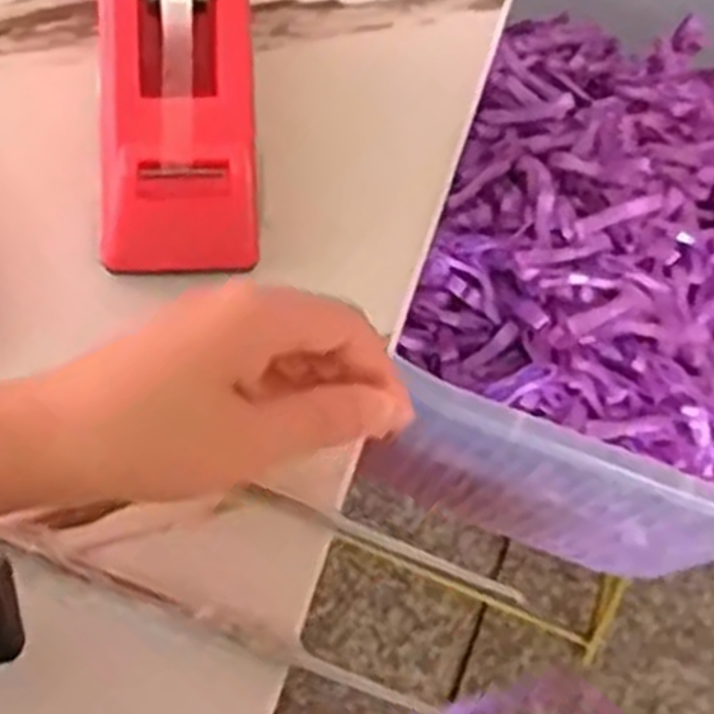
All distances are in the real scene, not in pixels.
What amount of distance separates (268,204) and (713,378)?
384mm

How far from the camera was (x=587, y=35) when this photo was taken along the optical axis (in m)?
0.88

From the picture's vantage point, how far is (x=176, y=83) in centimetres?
37.1

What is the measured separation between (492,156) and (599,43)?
19.7 cm

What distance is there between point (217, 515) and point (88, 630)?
6.0 centimetres

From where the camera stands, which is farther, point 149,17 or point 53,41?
point 53,41

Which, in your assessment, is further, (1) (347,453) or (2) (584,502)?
(2) (584,502)

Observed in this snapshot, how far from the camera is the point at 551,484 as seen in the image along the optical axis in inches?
25.77

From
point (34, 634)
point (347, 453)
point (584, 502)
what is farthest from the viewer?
point (584, 502)

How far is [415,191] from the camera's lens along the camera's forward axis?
17.67 inches

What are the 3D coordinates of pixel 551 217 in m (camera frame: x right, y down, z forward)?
(0.125, -0.093, 0.709)

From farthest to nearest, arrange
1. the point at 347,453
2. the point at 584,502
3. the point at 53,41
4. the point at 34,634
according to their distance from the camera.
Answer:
the point at 584,502, the point at 53,41, the point at 347,453, the point at 34,634

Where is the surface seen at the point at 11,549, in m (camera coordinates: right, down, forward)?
(-0.119, 0.066, 0.348)

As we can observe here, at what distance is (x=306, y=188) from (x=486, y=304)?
0.29 metres

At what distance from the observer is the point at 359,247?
437mm

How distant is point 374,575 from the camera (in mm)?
1146

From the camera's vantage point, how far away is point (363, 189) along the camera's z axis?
447 millimetres

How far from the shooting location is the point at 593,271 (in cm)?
70.3

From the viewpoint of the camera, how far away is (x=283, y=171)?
44.3 centimetres

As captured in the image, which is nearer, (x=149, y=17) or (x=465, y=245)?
(x=149, y=17)

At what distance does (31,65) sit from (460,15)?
0.645ft

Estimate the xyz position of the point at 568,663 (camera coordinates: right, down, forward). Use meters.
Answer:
(0.207, 0.307, 1.114)

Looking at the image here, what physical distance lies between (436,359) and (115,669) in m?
0.40
